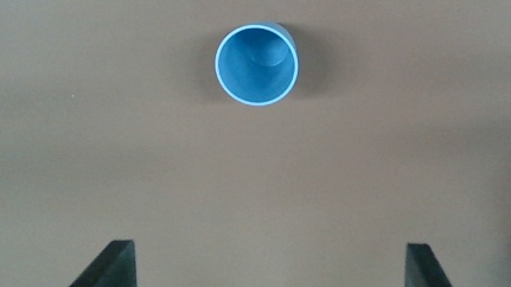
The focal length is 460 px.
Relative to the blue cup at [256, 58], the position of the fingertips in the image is lower.
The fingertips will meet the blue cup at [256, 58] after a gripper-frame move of 2 in left, 2 in up and 15 in forward.
